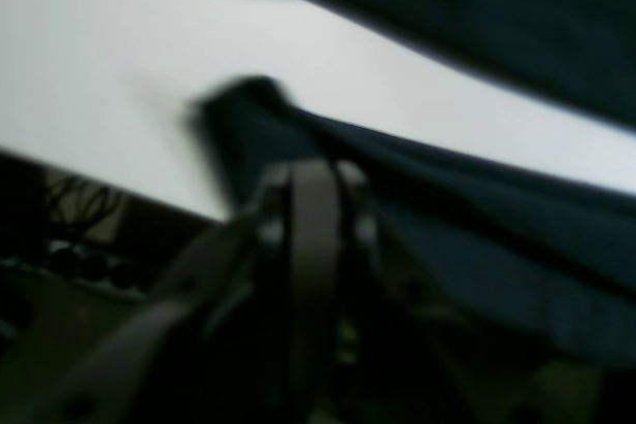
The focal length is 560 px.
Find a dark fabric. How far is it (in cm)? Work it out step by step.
Pixel: (603, 271)
Endpoints: (546, 342), (594, 188)
Span in pixels = √((594 − 546)² + (342 − 188)²) = 161 px
Physical span ≈ 6.1 cm
Depth = focal length × physical span ÷ span in pixels = 560 × 6.1 ÷ 161 = 21.2 cm
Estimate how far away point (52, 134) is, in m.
0.160
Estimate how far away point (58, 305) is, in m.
0.836
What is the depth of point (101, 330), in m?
0.854
